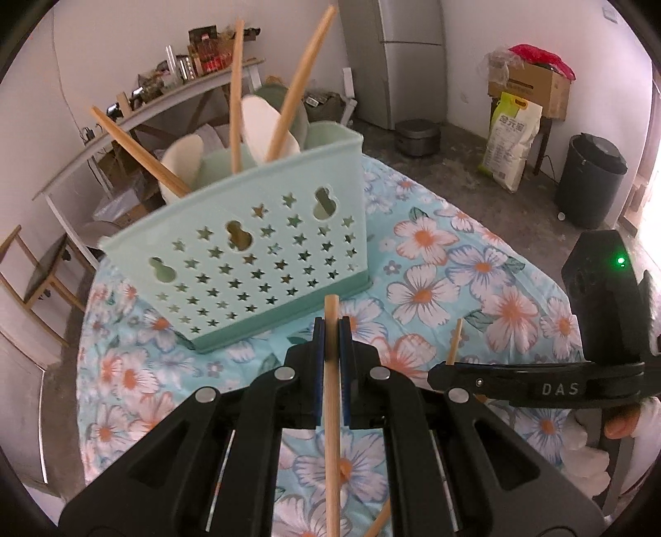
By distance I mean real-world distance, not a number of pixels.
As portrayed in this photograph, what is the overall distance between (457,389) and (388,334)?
13.1 cm

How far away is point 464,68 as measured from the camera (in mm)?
1367

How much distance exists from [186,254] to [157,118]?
2.064 meters

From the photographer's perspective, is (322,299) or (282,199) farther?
(322,299)

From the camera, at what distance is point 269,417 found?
0.061 metres

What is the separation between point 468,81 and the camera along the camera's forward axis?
1.429m

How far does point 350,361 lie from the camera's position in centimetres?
8.8

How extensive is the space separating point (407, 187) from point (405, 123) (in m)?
1.383

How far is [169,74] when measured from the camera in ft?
2.718

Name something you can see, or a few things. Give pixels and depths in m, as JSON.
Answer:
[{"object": "holder", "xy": [247, 256], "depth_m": 0.166}, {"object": "cloth", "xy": [454, 269], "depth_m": 0.226}]

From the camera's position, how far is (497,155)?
1.062 m

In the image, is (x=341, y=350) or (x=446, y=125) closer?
(x=341, y=350)

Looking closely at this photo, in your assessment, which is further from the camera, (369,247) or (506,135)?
(506,135)

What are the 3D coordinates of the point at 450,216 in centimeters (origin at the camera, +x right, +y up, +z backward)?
(14.3, 5.6, -28.0)

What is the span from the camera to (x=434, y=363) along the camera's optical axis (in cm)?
17.6

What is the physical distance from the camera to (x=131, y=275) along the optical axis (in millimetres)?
132

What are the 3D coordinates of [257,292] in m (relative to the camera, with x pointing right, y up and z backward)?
(-0.058, -0.023, -0.193)

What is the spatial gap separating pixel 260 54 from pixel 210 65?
87.1 cm
